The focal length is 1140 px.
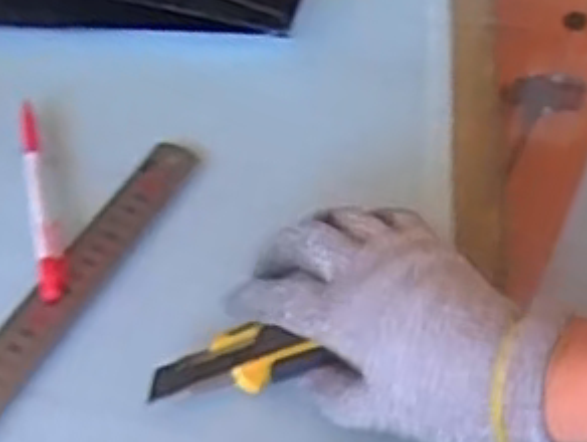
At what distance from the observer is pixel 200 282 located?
57.4cm

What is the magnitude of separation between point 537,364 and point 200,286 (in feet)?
0.63

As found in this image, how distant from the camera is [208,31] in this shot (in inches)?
26.58

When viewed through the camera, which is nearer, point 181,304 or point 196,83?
point 181,304

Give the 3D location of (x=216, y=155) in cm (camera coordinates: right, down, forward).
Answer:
(-4.3, -3.6, 63.3)

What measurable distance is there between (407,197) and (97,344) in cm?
18.4

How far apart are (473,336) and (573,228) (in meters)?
0.40

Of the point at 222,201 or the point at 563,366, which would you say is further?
the point at 222,201

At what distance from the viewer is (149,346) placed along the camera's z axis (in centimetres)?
54.4

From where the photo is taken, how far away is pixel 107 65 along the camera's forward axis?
0.66 meters

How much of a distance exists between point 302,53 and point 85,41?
12.7cm

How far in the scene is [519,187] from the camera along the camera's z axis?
107.1 cm

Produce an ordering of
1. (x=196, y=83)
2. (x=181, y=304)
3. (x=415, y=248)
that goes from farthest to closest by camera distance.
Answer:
(x=196, y=83)
(x=181, y=304)
(x=415, y=248)

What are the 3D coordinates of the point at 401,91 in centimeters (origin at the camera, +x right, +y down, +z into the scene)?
(6.3, -7.5, 67.2)

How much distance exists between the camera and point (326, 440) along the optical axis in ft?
1.69

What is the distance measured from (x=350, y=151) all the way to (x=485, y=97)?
9.4cm

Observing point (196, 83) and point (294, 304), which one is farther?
point (196, 83)

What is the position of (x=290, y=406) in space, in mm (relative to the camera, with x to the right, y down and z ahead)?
(-1, 86, 521)

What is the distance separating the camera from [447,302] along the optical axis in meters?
0.47

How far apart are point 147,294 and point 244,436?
0.304 ft

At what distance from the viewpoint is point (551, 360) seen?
0.44 meters

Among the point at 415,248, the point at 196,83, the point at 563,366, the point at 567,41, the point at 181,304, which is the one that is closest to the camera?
the point at 563,366

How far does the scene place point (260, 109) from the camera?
64.9 centimetres
